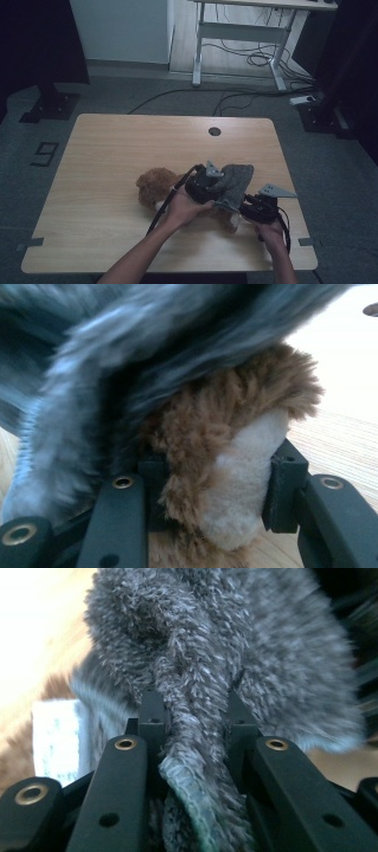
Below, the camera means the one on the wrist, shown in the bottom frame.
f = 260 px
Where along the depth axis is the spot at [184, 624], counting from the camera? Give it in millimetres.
Somewhere near 99 mm.
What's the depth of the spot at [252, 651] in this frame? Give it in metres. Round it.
Looks like 0.12 m.
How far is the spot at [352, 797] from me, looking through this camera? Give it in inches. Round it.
The spot at [352, 797] sits about 3 in away.
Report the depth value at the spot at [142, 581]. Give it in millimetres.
About 105 mm from the camera.
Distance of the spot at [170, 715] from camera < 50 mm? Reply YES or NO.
NO.
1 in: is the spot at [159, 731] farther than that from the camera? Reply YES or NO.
YES.
